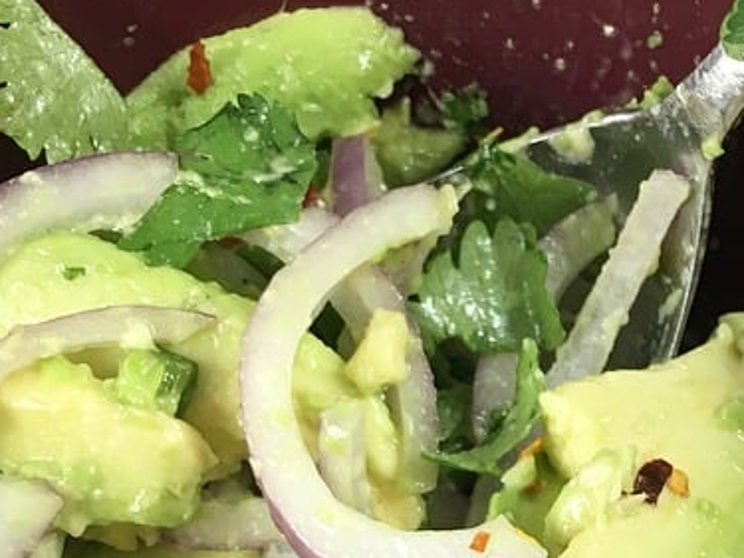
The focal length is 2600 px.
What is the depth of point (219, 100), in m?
0.32
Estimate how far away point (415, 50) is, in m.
0.33
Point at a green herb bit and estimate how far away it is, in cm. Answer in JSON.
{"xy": [46, 82], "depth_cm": 31.5}
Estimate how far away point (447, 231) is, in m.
0.32
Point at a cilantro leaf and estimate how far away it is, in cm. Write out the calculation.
Position in the image: (229, 181)
Endpoints: (141, 253), (296, 124)
Apparent size = √((296 − 141)² + (253 − 124)²) = 202 px
Physical size ≈ 2.4 cm
Depth = focal length × physical size / apparent size = 2600 × 2.4 / 202 = 30.9 cm
